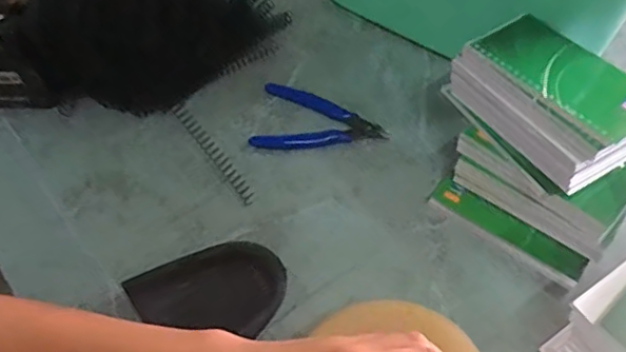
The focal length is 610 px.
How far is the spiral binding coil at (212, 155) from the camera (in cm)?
56.4
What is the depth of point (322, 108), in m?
0.57
